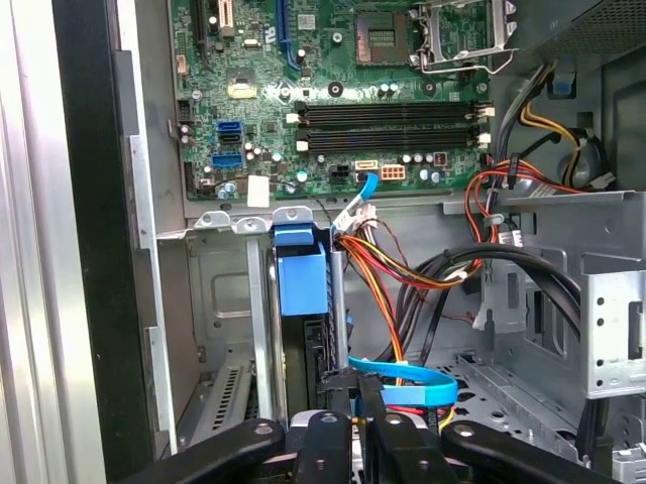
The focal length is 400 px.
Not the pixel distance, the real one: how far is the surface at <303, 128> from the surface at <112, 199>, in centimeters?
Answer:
Approximately 18.9 cm
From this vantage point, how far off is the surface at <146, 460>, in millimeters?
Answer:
Approximately 161 mm
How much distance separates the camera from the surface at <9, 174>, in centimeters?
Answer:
Approximately 31.1 cm
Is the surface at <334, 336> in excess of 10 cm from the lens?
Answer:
Yes
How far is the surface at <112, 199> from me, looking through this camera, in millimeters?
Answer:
Approximately 153 mm
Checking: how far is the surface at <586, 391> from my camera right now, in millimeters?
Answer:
Approximately 193 mm
